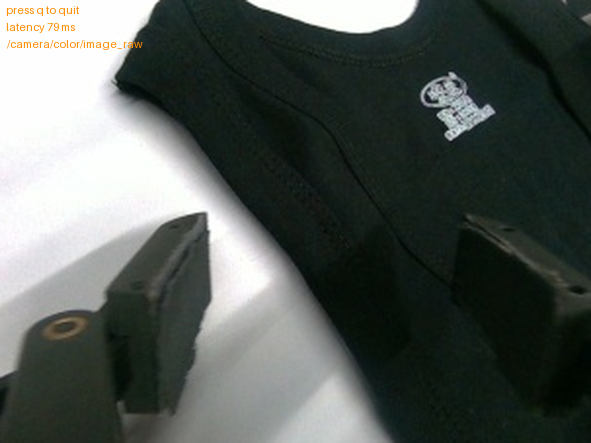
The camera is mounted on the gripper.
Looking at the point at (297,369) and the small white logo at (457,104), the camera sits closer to the point at (297,369).
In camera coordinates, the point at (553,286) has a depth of 2.7 inches.
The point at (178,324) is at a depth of 2.8 inches.
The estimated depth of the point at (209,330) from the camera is 4.1 inches.
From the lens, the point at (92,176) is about 4.3 inches away.
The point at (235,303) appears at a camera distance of 4.3 inches.
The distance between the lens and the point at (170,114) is 4.8 inches.
